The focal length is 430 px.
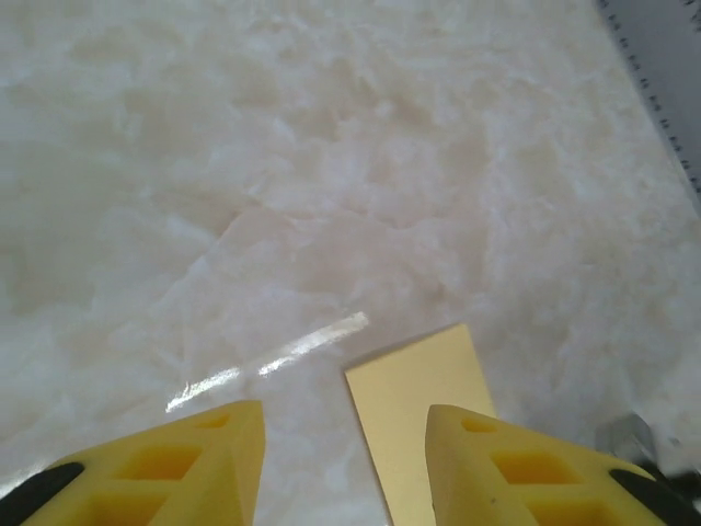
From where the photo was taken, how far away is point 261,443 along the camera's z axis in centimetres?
9.3

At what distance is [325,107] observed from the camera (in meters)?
0.271

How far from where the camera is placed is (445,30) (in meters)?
0.344

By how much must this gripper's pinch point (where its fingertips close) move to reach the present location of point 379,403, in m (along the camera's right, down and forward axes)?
(0.019, 0.042, 0.145)

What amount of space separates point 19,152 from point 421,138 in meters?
0.232

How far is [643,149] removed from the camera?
0.447 meters

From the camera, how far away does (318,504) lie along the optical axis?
0.211 meters

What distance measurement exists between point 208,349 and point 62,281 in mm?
69

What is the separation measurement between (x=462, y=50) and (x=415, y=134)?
4.18 inches

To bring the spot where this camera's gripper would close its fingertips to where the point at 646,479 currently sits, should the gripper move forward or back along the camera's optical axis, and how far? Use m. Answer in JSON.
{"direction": "back", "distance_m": 0.032}

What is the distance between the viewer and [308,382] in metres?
0.224

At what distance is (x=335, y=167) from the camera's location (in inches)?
10.40

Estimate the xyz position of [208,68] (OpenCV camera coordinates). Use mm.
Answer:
(-76, -111, 241)

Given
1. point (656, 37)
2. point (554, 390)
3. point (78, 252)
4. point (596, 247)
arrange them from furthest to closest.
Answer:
1. point (656, 37)
2. point (596, 247)
3. point (554, 390)
4. point (78, 252)

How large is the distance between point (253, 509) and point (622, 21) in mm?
648

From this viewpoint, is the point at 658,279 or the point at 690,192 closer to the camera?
the point at 658,279

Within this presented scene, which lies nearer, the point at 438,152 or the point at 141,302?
the point at 141,302

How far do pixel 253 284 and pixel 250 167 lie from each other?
6.6cm

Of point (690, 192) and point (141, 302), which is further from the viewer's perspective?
point (690, 192)

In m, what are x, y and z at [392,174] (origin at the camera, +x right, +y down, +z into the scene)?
(0.032, -0.060, 0.283)

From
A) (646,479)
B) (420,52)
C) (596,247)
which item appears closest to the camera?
(646,479)

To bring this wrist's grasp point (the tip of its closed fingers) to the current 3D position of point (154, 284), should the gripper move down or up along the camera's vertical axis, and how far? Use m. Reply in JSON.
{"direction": "up", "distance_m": 0.026}

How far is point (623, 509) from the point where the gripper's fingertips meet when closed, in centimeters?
5.3

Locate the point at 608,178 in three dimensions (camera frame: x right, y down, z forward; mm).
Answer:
(250, -84, 403)

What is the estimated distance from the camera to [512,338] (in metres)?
0.297

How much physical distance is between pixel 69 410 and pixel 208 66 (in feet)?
0.616

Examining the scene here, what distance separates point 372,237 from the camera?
0.865 ft
